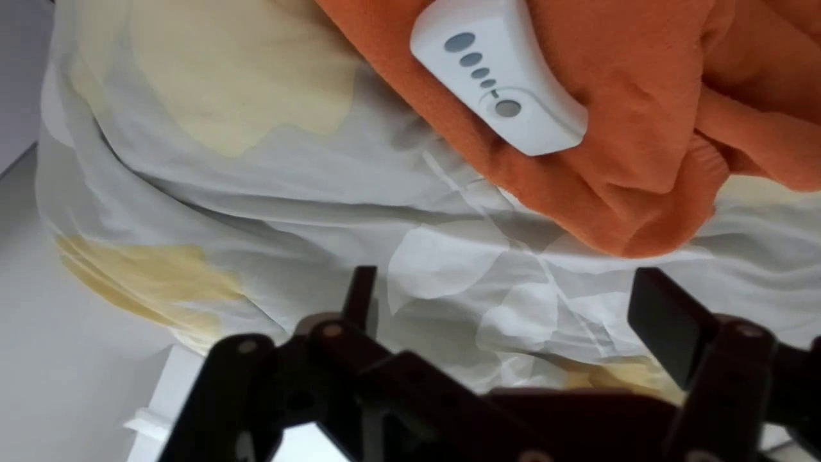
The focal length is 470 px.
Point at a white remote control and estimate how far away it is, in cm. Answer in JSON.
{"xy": [514, 90], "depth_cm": 25.4}
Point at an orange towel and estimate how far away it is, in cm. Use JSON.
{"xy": [629, 129], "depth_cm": 30.6}
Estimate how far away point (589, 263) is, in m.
0.462
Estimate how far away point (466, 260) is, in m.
0.451
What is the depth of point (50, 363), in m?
0.716
